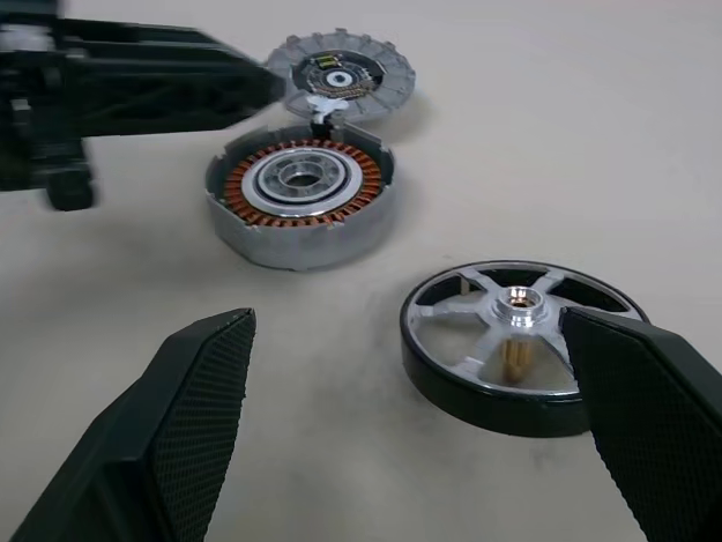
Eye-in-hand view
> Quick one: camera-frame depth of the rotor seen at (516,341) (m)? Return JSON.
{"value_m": 0.153}
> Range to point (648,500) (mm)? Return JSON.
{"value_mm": 73}
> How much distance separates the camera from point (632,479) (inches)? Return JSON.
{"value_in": 3.0}
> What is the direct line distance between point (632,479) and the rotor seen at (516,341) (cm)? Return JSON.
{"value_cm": 7.7}
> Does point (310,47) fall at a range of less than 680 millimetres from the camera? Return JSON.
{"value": true}
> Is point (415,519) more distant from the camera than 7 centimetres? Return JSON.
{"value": true}
